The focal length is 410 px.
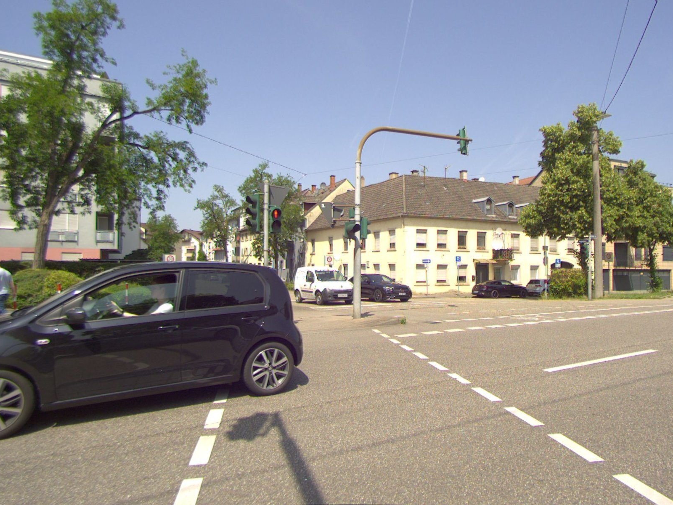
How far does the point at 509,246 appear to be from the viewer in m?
36.8

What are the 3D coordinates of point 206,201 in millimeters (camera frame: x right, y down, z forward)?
(-21047, -7928, 68019)

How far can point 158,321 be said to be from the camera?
4.12 meters

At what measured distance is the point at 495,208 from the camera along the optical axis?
3878cm

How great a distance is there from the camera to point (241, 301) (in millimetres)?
4731

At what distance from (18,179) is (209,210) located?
47655 mm

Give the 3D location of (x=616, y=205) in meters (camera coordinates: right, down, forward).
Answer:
(17.94, -2.85, 25.89)

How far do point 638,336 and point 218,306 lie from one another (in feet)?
27.7

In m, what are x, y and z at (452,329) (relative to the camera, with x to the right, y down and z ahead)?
(2.75, 1.75, 9.71)

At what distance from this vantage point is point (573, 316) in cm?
1193

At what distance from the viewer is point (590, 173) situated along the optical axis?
2365cm

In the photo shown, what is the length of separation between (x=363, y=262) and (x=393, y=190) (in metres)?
7.22

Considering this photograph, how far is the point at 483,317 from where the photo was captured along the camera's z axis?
1193cm

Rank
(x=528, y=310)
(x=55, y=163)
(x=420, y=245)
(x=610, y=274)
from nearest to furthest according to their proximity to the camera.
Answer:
(x=528, y=310) → (x=55, y=163) → (x=420, y=245) → (x=610, y=274)

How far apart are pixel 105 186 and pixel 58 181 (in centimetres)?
276

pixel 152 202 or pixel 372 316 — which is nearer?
pixel 372 316

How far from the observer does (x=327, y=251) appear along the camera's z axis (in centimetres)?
4683

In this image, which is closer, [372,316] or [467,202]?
[372,316]

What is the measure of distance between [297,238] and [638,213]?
37261 millimetres

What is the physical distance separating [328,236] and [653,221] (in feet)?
98.0

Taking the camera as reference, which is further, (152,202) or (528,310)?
(152,202)

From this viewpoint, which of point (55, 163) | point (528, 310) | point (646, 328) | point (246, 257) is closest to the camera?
point (646, 328)

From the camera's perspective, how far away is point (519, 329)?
9.59 meters
